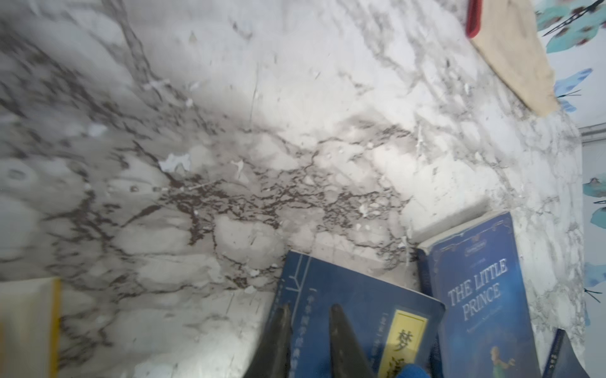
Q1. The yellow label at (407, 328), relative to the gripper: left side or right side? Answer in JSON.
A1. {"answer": "right"}

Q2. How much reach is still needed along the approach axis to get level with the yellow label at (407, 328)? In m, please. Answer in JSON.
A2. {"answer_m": 0.033}

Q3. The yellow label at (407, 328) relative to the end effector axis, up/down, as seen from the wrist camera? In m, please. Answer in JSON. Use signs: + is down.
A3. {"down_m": 0.064}

